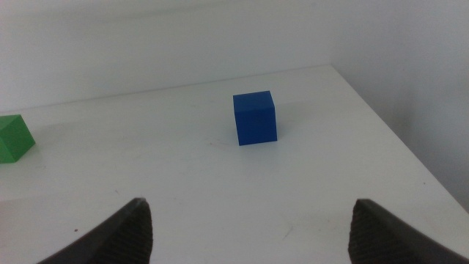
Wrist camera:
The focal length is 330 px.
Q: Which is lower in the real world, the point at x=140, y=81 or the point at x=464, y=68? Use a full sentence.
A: The one that's lower is the point at x=140, y=81.
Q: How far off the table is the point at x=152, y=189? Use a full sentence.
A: The point at x=152, y=189 is 0.000m above the table.
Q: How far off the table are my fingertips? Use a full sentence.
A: The fingertips are 0.151m off the table.
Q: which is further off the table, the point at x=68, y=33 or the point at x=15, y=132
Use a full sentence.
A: The one that's higher is the point at x=68, y=33.
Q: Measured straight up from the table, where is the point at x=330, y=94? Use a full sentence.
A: Relative to the table, the height of the point at x=330, y=94 is 0.000m.
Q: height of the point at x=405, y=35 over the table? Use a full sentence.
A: The point at x=405, y=35 is 0.045m above the table.
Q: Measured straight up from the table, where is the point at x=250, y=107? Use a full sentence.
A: Measured up from the table, the point at x=250, y=107 is at 0.052m.
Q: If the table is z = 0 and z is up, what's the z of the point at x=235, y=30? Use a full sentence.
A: Relative to the table, the height of the point at x=235, y=30 is 0.091m.
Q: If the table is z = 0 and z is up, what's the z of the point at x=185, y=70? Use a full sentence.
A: The point at x=185, y=70 is 0.029m above the table.
